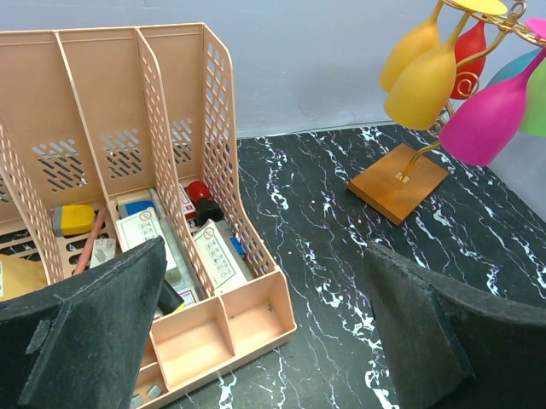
the file organiser located at (213, 145) lateral displacement: Left by 7.9 cm
